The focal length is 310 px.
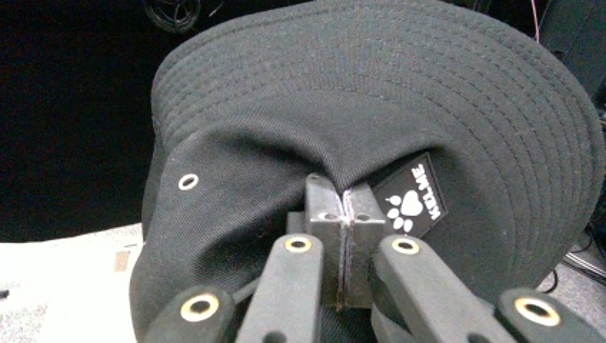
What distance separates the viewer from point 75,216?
1.122 metres

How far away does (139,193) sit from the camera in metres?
1.163

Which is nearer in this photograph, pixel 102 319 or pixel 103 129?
pixel 102 319

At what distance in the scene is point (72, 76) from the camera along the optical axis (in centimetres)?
84.9

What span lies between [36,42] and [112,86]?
0.185 meters

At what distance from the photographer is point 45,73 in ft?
2.702

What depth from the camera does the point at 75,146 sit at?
3.186ft

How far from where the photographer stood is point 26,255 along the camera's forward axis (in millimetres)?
1224

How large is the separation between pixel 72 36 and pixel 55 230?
28.74 inches

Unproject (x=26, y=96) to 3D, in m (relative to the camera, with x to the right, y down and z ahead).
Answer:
(-0.752, -0.204, 0.841)

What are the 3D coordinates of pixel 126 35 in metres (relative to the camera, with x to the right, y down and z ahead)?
(-0.475, -0.368, 0.833)

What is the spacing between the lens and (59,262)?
1.218 meters

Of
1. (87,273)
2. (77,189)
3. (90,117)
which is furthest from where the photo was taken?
(77,189)

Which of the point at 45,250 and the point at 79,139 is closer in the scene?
the point at 79,139

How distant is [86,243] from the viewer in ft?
4.019

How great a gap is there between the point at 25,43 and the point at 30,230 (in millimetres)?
681

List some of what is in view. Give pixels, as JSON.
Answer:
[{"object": "black tag", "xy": [413, 197]}]

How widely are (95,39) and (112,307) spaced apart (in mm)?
718
